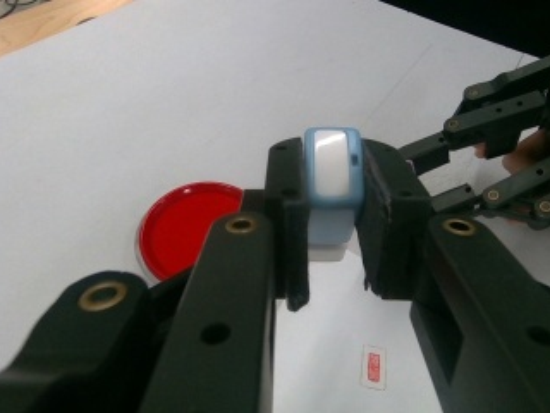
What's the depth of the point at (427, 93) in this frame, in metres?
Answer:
0.352 m from the camera.
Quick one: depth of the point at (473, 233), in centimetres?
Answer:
Roughly 7.4 cm.
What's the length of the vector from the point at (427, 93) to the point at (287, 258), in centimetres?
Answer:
~32.5 cm
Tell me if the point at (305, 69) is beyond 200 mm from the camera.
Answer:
yep
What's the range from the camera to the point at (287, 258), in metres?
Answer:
0.089 m from the camera.
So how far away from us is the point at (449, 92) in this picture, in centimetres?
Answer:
Somewhere near 35.6 cm.
